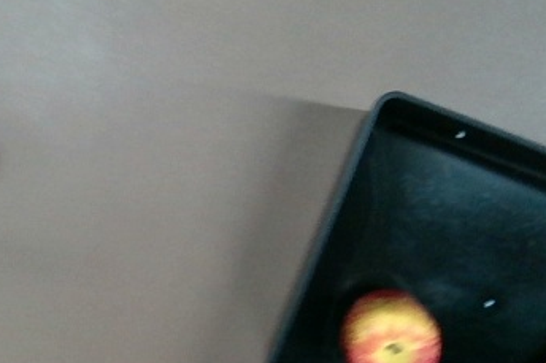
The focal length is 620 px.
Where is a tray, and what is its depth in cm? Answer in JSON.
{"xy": [448, 205], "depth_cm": 48.1}
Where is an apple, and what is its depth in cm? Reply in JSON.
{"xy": [391, 340], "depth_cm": 44.2}
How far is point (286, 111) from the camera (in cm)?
47.8
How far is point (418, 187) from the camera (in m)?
0.480
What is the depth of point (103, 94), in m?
0.488
